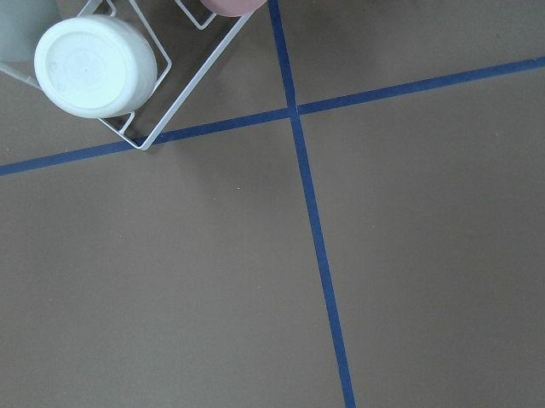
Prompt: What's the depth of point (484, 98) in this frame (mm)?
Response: approx. 376 mm

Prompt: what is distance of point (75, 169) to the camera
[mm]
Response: approx. 396 mm

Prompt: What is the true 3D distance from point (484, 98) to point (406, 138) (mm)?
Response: approx. 82 mm

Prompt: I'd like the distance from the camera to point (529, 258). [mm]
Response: approx. 378 mm

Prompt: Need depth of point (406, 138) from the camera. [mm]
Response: approx. 381 mm

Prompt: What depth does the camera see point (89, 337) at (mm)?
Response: approx. 399 mm

